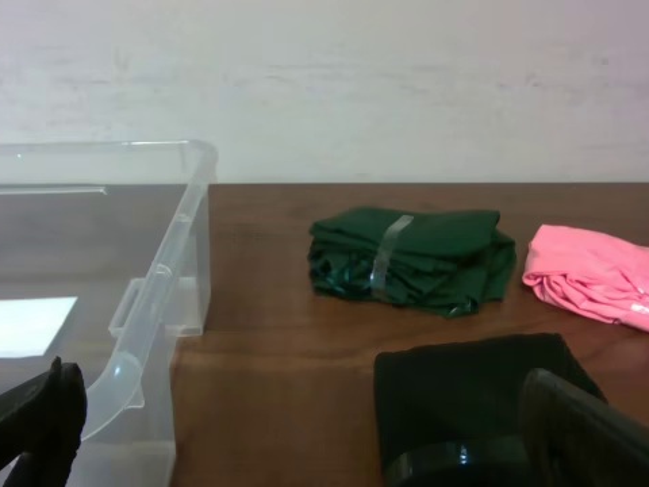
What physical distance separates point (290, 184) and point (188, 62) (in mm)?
203

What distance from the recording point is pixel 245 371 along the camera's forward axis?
320 millimetres

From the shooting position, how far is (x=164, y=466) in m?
0.242

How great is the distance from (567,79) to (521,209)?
7.05 inches

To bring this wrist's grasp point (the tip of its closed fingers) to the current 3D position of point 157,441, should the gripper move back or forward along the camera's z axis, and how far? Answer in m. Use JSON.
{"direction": "forward", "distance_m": 0.135}

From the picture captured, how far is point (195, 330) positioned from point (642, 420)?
0.317 m

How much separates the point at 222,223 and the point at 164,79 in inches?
8.15

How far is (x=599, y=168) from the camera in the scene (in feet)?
2.063

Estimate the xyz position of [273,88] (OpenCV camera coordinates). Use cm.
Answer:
(-6.5, -19.9, 55.9)

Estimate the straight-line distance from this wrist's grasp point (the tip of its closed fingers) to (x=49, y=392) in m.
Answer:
0.050

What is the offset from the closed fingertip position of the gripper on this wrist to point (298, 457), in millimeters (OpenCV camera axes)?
(-11, 94, 168)

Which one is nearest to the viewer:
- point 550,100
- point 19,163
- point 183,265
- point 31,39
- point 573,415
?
point 573,415

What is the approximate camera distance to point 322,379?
31.6 cm

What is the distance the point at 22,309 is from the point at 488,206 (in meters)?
0.517

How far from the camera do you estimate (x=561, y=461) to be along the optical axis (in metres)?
0.085

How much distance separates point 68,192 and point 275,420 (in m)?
0.246

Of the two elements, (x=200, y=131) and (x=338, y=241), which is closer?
(x=338, y=241)

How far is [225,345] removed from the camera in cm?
34.1

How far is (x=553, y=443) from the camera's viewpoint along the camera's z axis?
8.5cm

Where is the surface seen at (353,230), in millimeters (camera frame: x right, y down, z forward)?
(26, -12, 402)

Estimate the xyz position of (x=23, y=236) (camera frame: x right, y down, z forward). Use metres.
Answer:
(-0.262, -0.006, 0.365)

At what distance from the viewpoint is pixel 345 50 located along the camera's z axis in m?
0.541

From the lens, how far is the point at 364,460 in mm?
263

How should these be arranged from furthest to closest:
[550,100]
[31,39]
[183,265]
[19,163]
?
[550,100], [31,39], [19,163], [183,265]

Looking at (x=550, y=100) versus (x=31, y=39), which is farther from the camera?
(x=550, y=100)

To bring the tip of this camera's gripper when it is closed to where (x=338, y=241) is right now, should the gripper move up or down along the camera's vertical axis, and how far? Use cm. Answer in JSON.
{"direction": "up", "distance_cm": 3.6}

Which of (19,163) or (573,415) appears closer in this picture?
(573,415)
